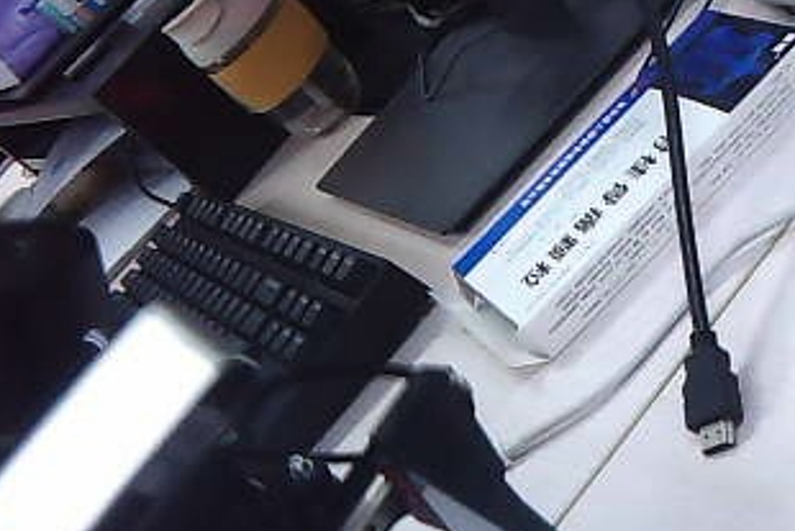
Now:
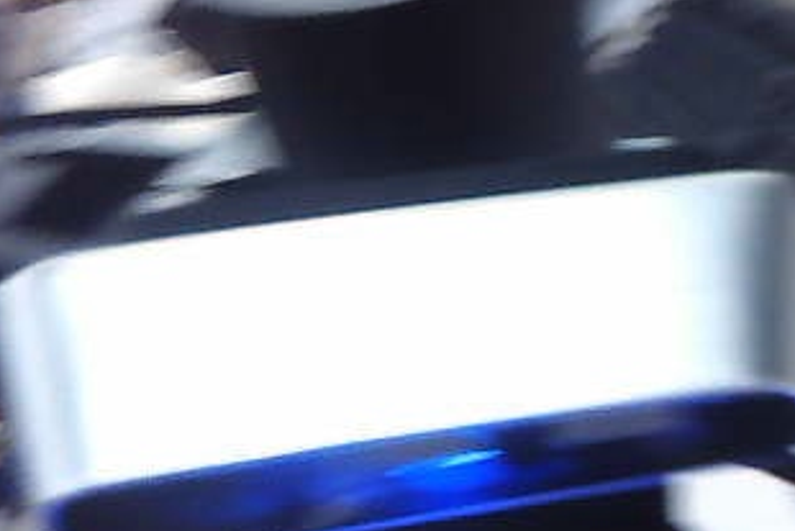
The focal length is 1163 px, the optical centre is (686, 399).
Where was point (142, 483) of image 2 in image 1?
moved
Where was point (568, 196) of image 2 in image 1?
moved
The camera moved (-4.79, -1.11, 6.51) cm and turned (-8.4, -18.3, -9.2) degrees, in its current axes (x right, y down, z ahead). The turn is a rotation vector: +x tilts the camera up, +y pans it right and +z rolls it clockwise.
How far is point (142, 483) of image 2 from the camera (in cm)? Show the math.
Same point in image 1: it moved, so can't triangulate
Estimated depth ≈ 8.8 cm
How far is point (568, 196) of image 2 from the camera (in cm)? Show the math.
Same point in image 1: it moved, so can't triangulate
Estimated depth ≈ 9.6 cm
